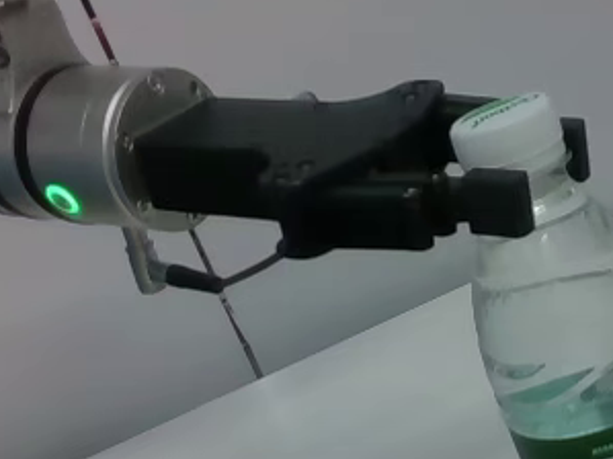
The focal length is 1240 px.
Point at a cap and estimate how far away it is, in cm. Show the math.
Pixel: (513, 134)
Edge pixels: (456, 150), (559, 126)
Span in pixels = sqrt((559 - 456)^2 + (150 - 126)^2) = 106 px
Physical span ≈ 3.1 cm
Distance from the camera = focal length * physical span / span in pixels = 1240 * 3.1 / 106 = 36.3 cm
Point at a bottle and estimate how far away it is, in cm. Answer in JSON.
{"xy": [577, 345], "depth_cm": 37.1}
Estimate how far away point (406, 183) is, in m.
0.354
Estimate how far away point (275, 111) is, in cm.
40.0
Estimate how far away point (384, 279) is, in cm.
84.3
